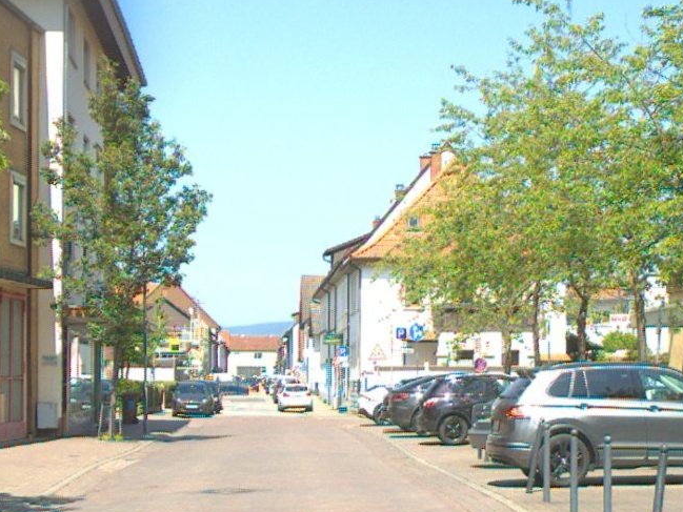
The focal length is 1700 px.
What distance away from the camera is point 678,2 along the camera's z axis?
29.9m

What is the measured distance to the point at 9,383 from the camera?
41.2 m

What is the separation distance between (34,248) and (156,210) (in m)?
3.51

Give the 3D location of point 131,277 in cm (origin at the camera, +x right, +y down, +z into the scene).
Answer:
(-515, 49, 4168)

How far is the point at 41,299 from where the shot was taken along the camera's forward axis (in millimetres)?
44207

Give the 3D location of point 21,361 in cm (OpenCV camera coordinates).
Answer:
(-799, 251, 4232)

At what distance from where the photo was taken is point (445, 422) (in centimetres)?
4010

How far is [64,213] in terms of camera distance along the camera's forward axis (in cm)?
4446

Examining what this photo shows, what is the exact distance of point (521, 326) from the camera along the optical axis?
209 ft

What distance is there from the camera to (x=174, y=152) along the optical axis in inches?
1700

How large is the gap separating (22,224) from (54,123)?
3.20m

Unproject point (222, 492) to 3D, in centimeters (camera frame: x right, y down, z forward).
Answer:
(-168, 318, 2382)

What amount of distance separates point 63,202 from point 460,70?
10.7 metres

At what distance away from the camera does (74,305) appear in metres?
46.9

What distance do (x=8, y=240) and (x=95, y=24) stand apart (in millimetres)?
11917

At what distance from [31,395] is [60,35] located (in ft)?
29.6

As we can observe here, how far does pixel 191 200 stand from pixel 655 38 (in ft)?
54.7

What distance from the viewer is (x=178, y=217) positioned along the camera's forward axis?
43055 millimetres
